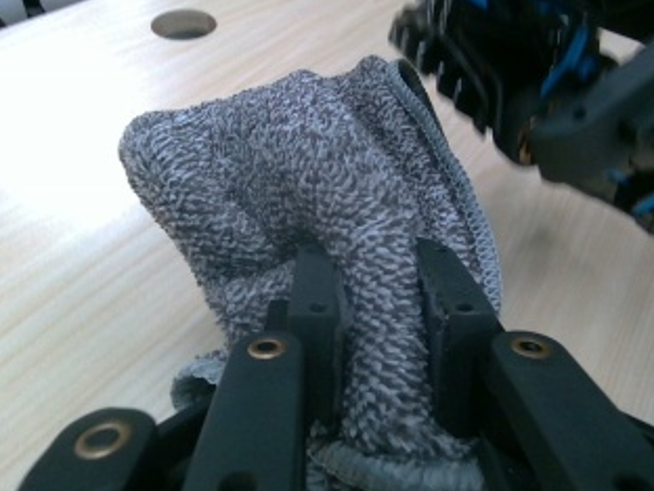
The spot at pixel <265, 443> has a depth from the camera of 5.3 centimeters.
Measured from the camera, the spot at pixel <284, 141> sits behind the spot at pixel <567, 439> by 4.7 centimeters.
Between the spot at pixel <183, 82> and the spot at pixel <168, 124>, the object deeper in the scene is the spot at pixel <183, 82>.
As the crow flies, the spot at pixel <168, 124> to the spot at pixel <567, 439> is 9.9 centimeters.
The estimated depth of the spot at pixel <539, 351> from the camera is 7.1 centimeters.
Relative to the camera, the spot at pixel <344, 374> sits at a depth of 8.3 centimeters.
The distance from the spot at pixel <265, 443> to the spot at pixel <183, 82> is 29.7 centimeters.
